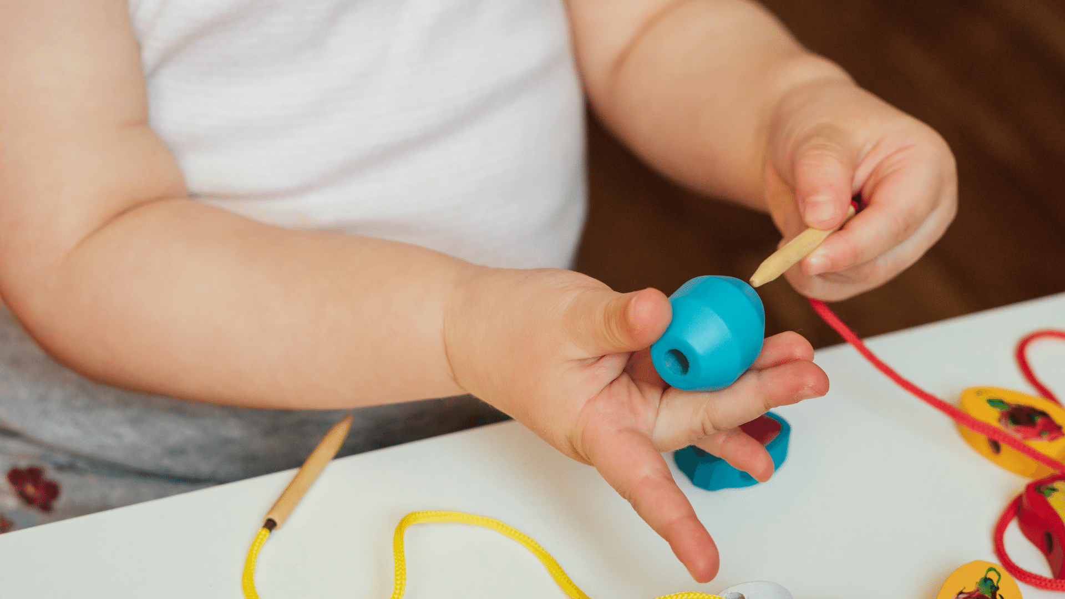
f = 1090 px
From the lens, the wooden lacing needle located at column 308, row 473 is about 31.4 cm away.
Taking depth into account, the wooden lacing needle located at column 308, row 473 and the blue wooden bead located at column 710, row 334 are 12.4 cm apart.
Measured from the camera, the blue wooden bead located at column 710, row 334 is 27.2 cm away.
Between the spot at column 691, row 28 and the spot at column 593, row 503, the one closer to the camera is the spot at column 593, row 503.
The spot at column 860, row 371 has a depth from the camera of 35.0 cm.
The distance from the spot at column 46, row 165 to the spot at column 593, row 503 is 19.9 cm.
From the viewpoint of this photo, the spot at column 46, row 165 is 34.1 cm away.
